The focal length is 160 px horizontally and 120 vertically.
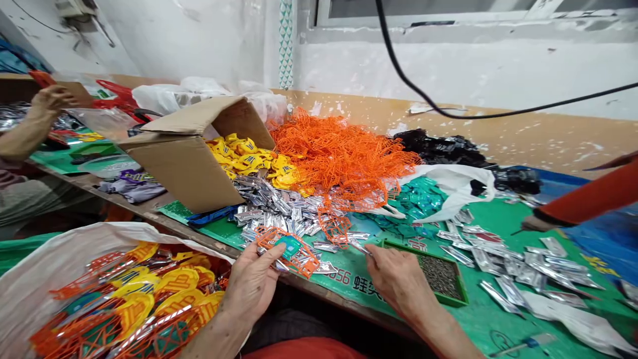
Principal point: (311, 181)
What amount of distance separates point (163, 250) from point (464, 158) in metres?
1.003

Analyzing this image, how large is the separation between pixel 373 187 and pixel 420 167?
0.687ft

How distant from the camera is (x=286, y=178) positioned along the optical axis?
501 mm

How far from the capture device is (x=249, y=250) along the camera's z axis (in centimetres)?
25.4

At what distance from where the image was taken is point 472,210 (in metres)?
0.493

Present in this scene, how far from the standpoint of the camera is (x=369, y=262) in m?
0.264

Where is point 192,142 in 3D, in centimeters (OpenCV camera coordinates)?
(-21.3, -9.3, 28.4)

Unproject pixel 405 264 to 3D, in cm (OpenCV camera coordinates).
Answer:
(13.6, 16.1, 23.0)

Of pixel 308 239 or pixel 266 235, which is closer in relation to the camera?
pixel 266 235

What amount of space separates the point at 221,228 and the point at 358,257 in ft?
1.043

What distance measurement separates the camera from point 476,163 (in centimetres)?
60.2

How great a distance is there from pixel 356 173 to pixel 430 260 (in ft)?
1.052

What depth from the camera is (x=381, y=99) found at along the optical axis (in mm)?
735

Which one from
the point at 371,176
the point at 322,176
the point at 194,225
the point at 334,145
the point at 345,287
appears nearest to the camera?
the point at 345,287

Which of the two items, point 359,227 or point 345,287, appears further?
point 359,227

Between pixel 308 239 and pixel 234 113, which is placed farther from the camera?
pixel 234 113

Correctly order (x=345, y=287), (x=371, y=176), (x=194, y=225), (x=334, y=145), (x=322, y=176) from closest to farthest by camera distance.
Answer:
(x=345, y=287), (x=194, y=225), (x=371, y=176), (x=322, y=176), (x=334, y=145)

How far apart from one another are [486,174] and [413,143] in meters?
0.312

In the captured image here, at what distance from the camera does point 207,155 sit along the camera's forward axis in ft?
1.001

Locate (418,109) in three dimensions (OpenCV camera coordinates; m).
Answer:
(0.475, -0.430, 0.704)

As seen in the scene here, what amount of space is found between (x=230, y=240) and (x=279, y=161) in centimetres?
34.9

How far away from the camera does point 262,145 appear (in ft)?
1.943

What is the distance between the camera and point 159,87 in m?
0.590
